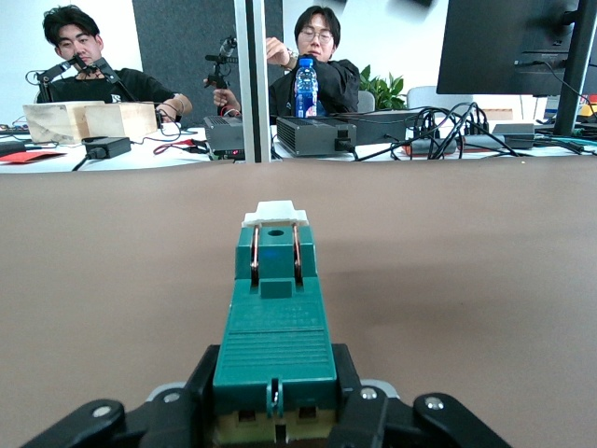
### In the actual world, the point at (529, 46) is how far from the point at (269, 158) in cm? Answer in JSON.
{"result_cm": 66.5}

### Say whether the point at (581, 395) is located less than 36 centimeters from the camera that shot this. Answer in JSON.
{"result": true}

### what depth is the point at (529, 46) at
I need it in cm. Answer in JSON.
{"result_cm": 78.9}

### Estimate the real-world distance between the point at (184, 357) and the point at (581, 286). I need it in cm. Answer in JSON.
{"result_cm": 23.9}

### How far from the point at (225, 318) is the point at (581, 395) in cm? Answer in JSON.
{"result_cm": 16.7}

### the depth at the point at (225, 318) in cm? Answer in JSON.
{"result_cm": 20.1}

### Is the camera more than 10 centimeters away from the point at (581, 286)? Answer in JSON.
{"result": true}

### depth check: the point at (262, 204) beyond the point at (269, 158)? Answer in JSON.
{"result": false}

